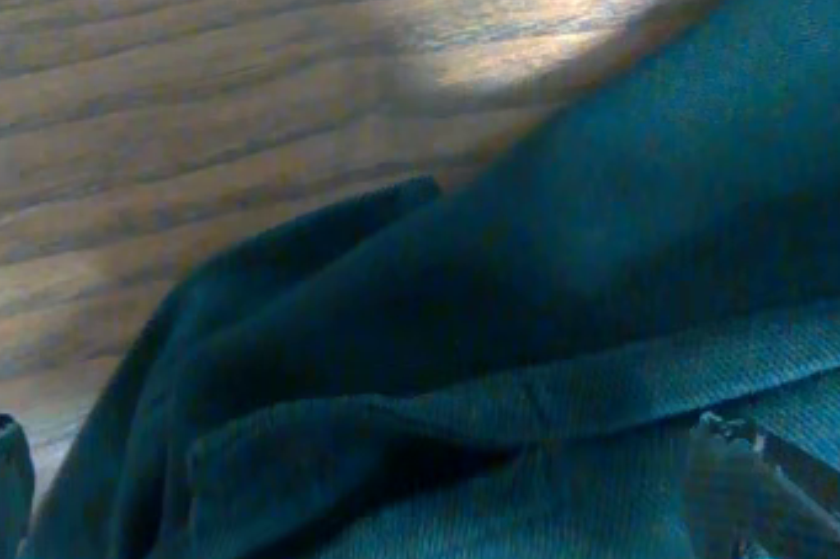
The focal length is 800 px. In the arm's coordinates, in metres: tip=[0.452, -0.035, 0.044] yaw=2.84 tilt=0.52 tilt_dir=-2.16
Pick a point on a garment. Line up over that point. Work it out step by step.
Garment: at (806, 237)
Where the gripper would land: (333, 416)
Error right in the image ≈ 0.094 m
Error up in the image ≈ 0.025 m
Image right, in the arm's axes = (cos(yaw), sin(yaw)) = (cos(2.84), sin(2.84)) = (-0.955, 0.297)
Image up, in the arm's axes = (-sin(yaw), cos(yaw)) = (-0.297, -0.955)
Move = error right × image right + error up × image up = 0.094 × (-0.955, 0.297) + 0.025 × (-0.297, -0.955) = (-0.097, 0.004) m
Goal = tip + move = (0.452, -0.035) + (-0.097, 0.004) = (0.355, -0.031) m
Distance to move = √((-0.097)² + 0.004²) = 0.097 m
Lined up already (within 0.02 m)? 0.097 ≥ 0.02, so no
